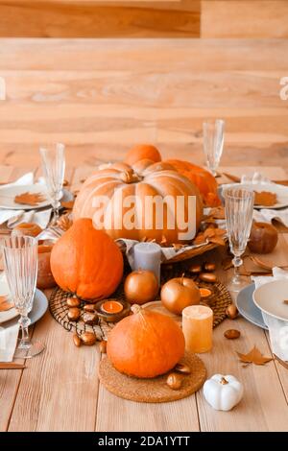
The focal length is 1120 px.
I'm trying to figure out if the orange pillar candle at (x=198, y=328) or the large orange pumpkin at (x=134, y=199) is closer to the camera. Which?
The orange pillar candle
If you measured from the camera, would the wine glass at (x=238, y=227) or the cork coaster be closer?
The cork coaster
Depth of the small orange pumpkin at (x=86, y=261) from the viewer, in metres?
2.10 m
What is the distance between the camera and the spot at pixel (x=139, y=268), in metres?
2.17 m
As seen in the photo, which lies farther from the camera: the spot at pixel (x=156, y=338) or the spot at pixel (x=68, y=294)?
The spot at pixel (x=68, y=294)
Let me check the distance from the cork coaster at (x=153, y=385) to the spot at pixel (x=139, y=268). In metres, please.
0.38 m
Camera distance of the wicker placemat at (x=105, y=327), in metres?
2.03 m
